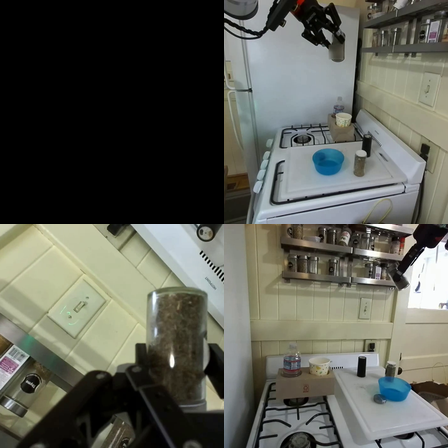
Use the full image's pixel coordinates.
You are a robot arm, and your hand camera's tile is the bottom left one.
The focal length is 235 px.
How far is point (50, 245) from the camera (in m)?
0.49
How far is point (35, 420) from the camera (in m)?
0.41
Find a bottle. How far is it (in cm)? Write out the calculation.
Location: (177, 336)
Opposite edges: (146, 348), (207, 348)
Apparent size = 207 - 146 = 61 px
Real size ≈ 4.0 cm
Depth = focal length * real size / apparent size = 235 * 4.0 / 61 = 15.4 cm
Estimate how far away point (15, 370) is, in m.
0.36
